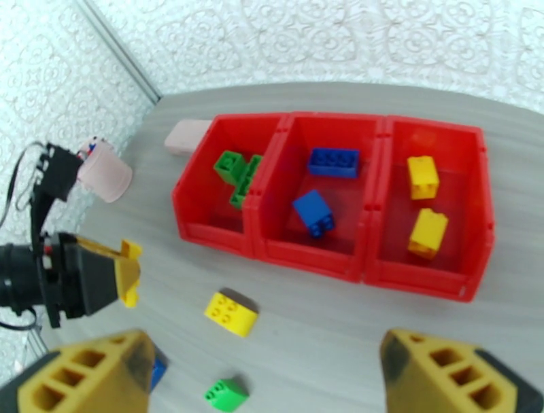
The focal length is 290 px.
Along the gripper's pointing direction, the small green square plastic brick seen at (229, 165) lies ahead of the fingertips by 32 centimetres.
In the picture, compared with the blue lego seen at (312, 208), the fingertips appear lower.
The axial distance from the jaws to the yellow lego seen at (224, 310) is 16 centimetres.
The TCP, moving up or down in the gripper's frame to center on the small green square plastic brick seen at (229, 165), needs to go 4 centimetres down.
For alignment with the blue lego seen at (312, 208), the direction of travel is right.
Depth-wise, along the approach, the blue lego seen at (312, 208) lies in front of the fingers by 22 centimetres.
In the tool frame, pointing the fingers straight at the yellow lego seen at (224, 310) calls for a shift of 5 centimetres left and 16 centimetres down.
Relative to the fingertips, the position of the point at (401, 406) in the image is lower.
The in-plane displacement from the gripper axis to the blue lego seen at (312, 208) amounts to 5 centimetres right and 6 centimetres down.
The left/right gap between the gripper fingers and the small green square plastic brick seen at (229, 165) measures 6 centimetres left.
